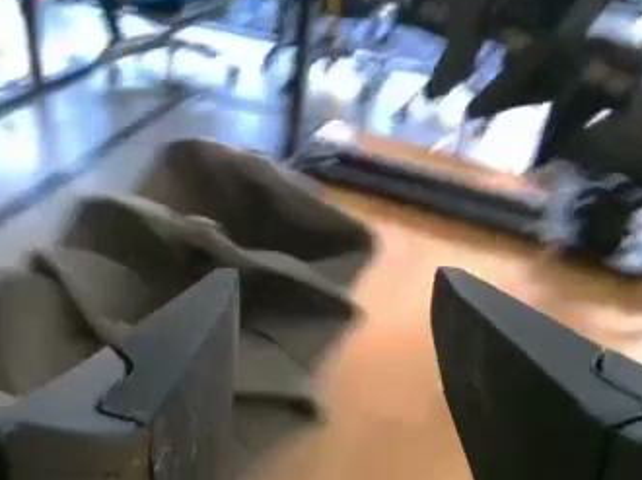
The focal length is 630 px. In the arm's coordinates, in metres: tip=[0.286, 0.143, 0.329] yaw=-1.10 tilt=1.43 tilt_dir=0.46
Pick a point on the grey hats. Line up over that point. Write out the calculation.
Grey hats: at (181, 269)
Going straight down, the gripper lands: below the image
Error right in the image: about -0.061 m
Error up in the image: about 0.223 m
Image right, in the arm's axes = (cos(yaw), sin(yaw)) = (cos(-1.10), sin(-1.10)) = (0.454, -0.891)
Image up, in the arm's axes = (-sin(yaw), cos(yaw)) = (0.891, 0.454)
Move = error right * image right + error up * image up = -0.061 * (0.454, -0.891) + 0.223 * (0.891, 0.454) = (0.171, 0.156) m
Goal = tip + move = (0.286, 0.143) + (0.171, 0.156) = (0.457, 0.299) m
Distance to move = sqrt(0.171^2 + 0.156^2) = 0.231 m
Lined up to begin with (within 0.02 m)? 0.231 >= 0.02, so no
